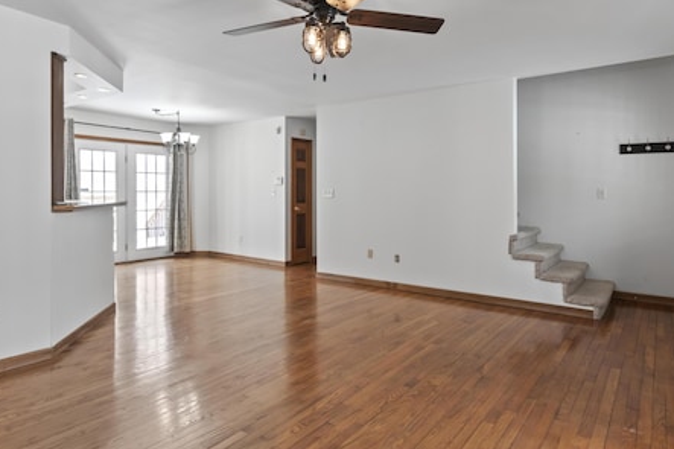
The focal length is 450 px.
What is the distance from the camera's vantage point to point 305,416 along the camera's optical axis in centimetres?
262

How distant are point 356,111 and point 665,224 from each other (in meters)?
3.89

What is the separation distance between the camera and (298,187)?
790 cm

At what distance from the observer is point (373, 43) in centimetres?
368

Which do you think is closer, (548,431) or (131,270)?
(548,431)

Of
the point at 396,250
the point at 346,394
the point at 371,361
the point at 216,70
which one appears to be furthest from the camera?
the point at 396,250

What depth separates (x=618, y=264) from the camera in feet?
17.4

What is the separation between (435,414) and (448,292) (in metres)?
2.98

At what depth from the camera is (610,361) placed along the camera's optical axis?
348 cm

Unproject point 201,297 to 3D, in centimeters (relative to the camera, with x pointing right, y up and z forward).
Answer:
(-163, -86, 541)

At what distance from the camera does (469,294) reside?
537 centimetres

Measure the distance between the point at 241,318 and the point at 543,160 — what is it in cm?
417

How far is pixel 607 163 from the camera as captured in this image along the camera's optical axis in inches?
207

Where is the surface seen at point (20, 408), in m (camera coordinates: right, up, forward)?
(-1.86, -1.07, 2.69)

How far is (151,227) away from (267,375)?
19.1ft

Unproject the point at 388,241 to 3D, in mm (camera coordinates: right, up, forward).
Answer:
(690, -207, 6022)

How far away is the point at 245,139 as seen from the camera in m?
8.10

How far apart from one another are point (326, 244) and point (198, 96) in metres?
2.74

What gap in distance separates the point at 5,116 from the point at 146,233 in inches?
204

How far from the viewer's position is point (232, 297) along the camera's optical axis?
542 centimetres

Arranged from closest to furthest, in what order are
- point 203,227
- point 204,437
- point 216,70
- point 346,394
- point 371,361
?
point 204,437, point 346,394, point 371,361, point 216,70, point 203,227

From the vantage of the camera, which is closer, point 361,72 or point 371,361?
point 371,361

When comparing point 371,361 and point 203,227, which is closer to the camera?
point 371,361
